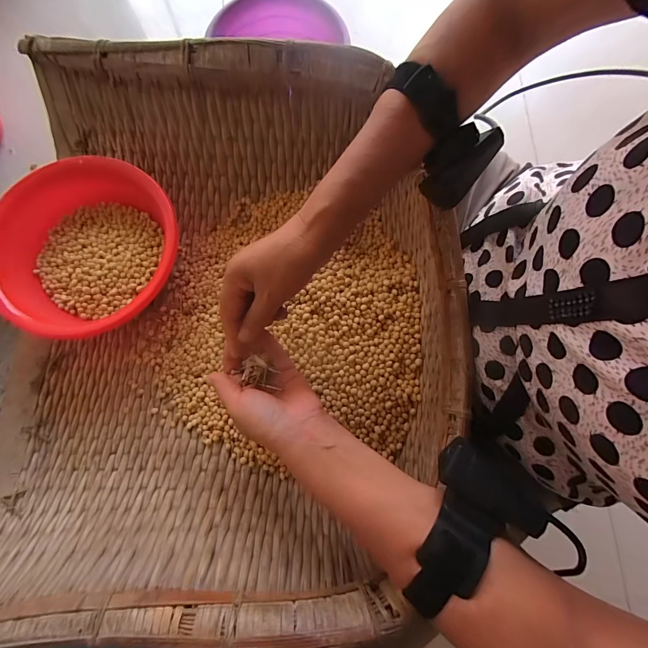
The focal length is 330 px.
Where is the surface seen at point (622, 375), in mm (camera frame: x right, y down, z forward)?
(158, 27, 184)

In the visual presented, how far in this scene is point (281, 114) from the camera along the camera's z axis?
0.396 meters

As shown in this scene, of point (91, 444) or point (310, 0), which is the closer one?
point (91, 444)

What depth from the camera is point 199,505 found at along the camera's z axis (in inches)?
14.29

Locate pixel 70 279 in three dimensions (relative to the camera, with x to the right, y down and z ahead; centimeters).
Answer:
(-32.5, -5.7, 41.3)

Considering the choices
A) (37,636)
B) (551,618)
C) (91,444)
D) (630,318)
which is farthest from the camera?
(91,444)

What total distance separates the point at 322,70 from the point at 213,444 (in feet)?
1.430

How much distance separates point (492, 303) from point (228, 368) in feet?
0.866

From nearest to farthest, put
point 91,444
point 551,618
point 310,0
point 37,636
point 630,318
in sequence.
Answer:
point 630,318
point 551,618
point 37,636
point 91,444
point 310,0

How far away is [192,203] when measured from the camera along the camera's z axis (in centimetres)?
46.0

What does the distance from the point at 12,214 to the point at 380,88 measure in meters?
0.455

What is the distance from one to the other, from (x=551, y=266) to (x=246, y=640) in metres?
0.347

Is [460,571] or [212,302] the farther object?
[212,302]

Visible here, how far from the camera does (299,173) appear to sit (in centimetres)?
44.8

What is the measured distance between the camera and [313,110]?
38.8 cm

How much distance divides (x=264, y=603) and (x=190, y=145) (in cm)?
50.8

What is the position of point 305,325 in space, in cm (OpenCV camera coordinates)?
(-2.3, 0.1, 40.1)

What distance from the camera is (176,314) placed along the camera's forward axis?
43.3cm

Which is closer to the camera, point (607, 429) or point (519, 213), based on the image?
point (607, 429)

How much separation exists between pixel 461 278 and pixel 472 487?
18.0 cm

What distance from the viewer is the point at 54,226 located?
0.431 m

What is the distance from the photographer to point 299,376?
13.25 inches

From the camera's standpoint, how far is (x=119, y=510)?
0.364 m
